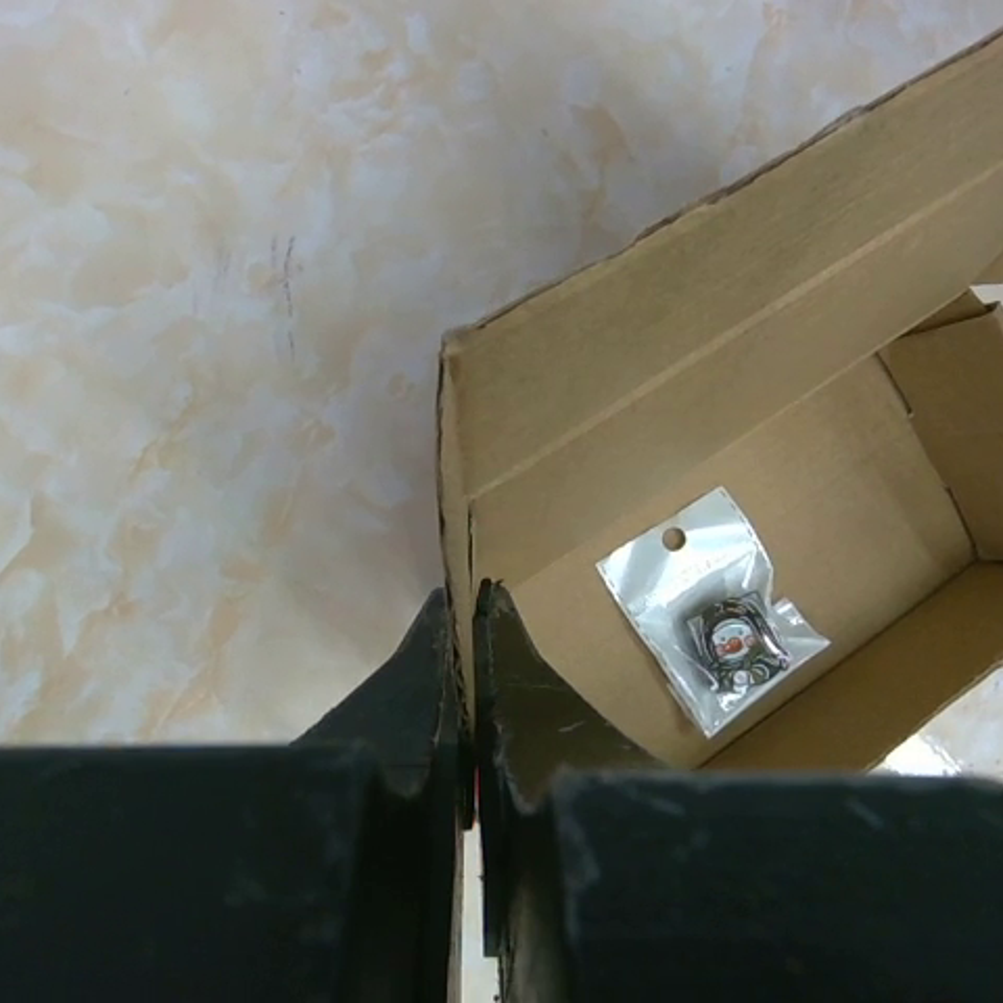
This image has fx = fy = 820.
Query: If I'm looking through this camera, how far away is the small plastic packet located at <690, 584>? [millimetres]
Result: The small plastic packet located at <690, 584> sits about 263 millimetres away.
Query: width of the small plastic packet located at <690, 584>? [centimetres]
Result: 4.8 centimetres wide.
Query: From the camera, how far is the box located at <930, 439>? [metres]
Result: Close to 0.278 metres.
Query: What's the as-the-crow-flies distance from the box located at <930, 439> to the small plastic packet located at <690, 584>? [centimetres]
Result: roughly 10.0 centimetres
